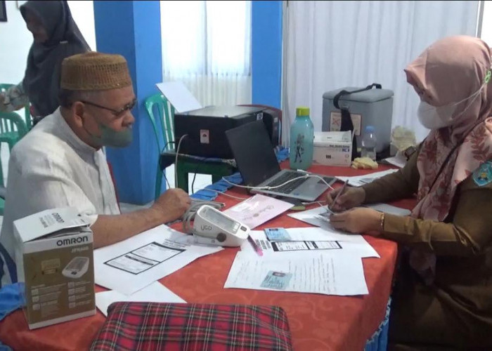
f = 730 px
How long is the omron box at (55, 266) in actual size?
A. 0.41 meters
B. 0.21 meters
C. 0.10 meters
B. 0.21 meters

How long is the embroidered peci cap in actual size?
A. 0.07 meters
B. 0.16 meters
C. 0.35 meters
B. 0.16 meters

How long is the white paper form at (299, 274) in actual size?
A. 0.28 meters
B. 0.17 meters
A. 0.28 meters

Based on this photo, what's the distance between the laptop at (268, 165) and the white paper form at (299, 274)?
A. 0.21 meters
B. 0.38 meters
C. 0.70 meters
C. 0.70 meters

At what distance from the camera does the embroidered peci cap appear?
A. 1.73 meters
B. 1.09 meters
A. 1.73 meters

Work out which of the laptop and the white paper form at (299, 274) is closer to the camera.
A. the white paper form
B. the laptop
A. the white paper form

